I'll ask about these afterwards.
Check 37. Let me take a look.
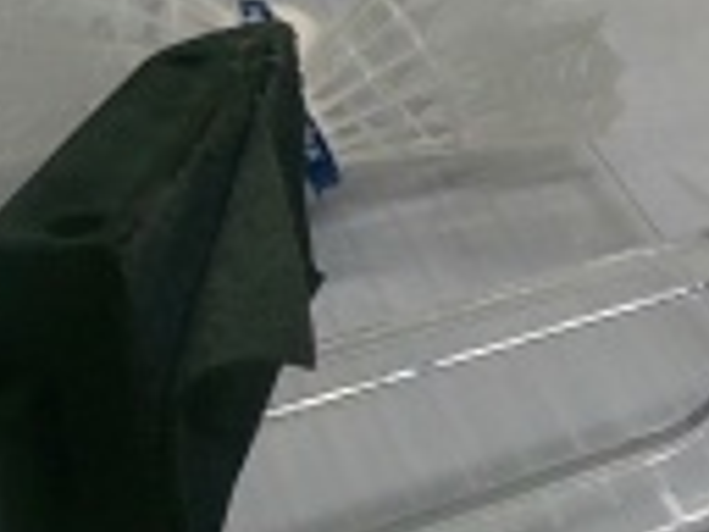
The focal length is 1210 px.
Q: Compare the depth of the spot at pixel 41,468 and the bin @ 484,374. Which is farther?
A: the bin @ 484,374
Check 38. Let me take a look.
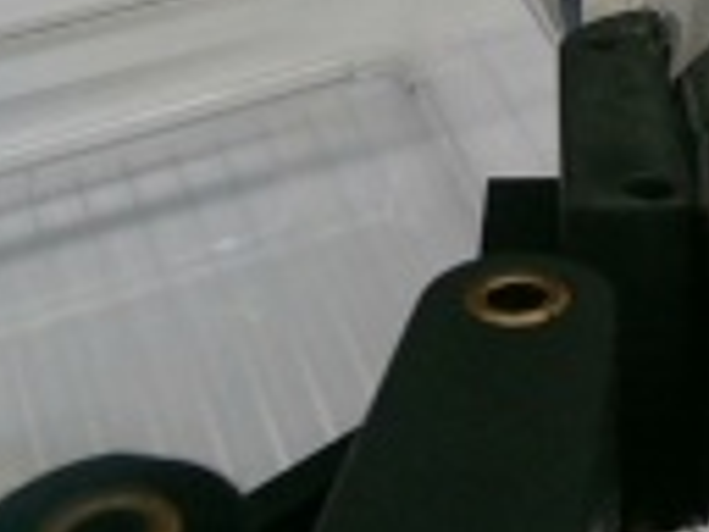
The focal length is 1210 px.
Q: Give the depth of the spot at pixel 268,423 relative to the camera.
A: 25 cm
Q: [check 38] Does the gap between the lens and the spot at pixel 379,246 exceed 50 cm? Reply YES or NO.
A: NO
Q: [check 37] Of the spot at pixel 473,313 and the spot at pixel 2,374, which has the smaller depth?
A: the spot at pixel 2,374
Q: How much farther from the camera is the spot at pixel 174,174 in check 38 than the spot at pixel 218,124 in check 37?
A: 19 cm
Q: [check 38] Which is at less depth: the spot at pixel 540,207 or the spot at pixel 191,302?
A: the spot at pixel 540,207
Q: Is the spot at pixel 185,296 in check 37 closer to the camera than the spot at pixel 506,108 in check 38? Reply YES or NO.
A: YES
